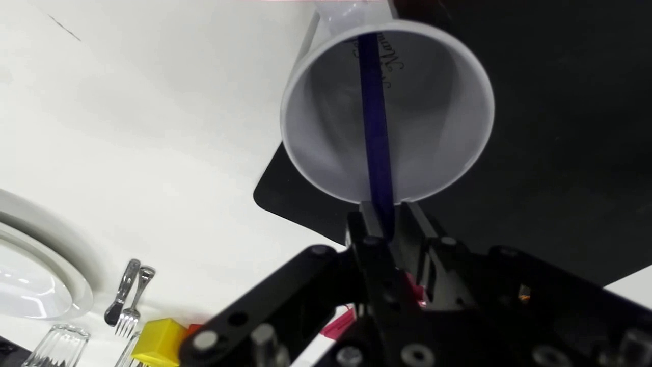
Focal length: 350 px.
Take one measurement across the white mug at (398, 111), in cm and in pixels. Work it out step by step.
Real size ≈ 8.5 cm
Opposite edges: (290, 74), (486, 142)
Size in pixels = √((486 − 290)² + (142 − 74)²) = 207 px
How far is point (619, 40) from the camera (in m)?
0.207
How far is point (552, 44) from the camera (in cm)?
21.2
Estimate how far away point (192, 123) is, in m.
0.275
